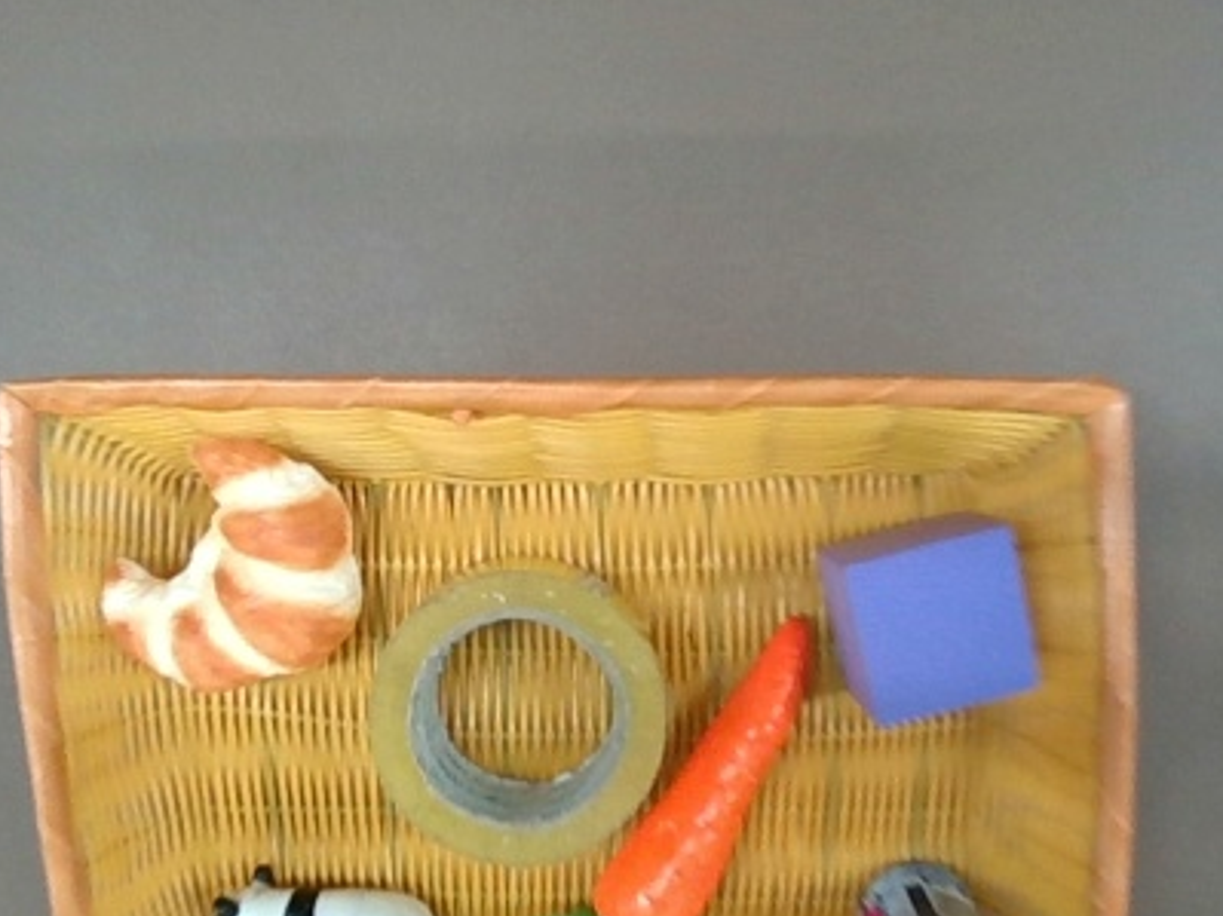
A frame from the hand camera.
Set down on a tray, which would leave more free space on it, the basket located at (688, 491) or the tape?
(A) the tape (B) the basket
Answer: (A)
At the same distance, could all of the basket located at (688, 491) be captured in a frame sized to just contain the tape?
(A) no (B) yes
Answer: (A)
Would the croissant be right of centre in a horizontally flipped copy of this image?
(A) no (B) yes
Answer: (B)
Would swinging the camera left bring the croissant closer to the middle of the image?
(A) yes (B) no
Answer: (A)
